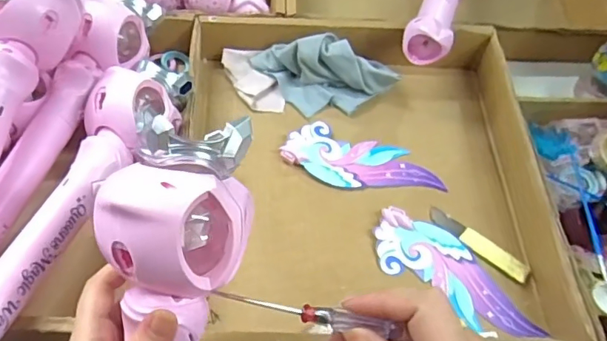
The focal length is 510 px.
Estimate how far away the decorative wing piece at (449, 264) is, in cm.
48.1
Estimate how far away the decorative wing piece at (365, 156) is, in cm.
54.5
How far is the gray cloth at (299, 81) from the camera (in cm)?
57.7
